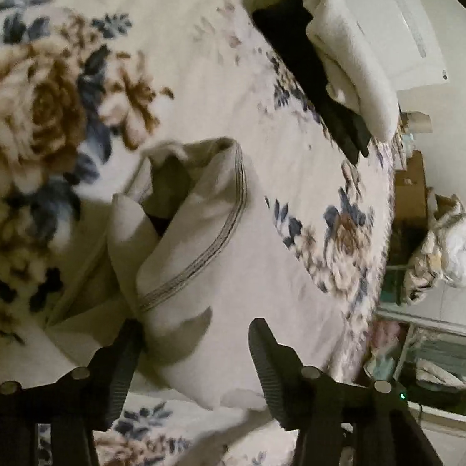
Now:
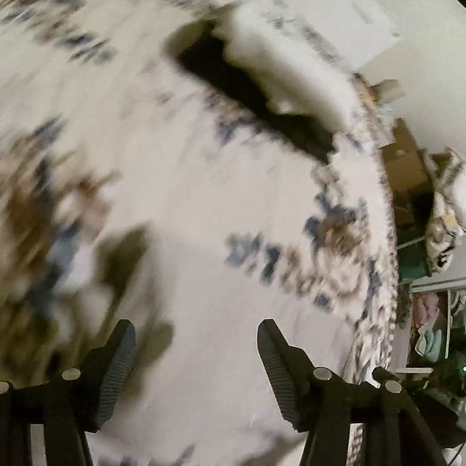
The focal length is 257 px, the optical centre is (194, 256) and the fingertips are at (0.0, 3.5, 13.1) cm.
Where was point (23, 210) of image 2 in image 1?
[65, 90]
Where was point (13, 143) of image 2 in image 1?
[69, 23]
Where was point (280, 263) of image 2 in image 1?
[297, 240]
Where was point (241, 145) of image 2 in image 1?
[292, 114]
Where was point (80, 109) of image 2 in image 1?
[153, 17]
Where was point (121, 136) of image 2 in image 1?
[188, 58]
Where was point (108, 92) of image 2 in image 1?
[184, 13]
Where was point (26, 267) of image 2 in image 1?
[43, 158]
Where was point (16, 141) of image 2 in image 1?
[73, 21]
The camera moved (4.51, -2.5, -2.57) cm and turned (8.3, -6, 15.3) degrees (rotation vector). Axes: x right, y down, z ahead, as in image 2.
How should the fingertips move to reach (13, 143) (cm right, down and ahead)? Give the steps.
Same point in image 1: (69, 23)
Lens distortion: too large to triangulate
Depth by eye ≈ 17.2 cm
Right of the camera ≈ -16.4 cm
Down from the camera ≈ -10.2 cm
Offset = (right, down, depth) − fingertips = (-16.4, -10.2, 17.2) − (0.0, 3.5, 13.1) = (-16.4, -13.7, 4.1) cm
Between the fingers? no
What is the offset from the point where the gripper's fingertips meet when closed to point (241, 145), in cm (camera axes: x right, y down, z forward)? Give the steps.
Same point in image 1: (292, 114)
Lens distortion: too large to triangulate
Depth by eye ≈ 31.7 cm
Right of the camera ≈ 6.3 cm
Down from the camera ≈ -14.8 cm
Offset = (right, down, depth) − fingertips = (6.3, -14.8, 31.7) − (0.0, 3.5, 13.1) = (6.3, -18.3, 18.6) cm
Between the fingers? no
